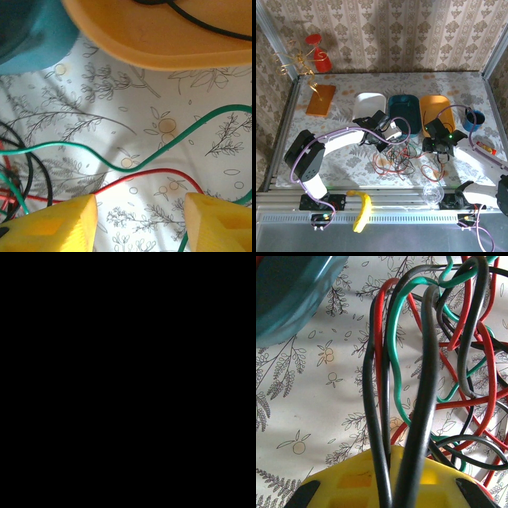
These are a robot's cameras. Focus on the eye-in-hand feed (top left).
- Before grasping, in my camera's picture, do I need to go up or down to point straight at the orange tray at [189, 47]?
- up
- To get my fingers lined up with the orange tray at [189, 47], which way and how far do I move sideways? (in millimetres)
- right by 35 mm
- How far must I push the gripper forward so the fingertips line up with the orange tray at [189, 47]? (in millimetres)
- 82 mm
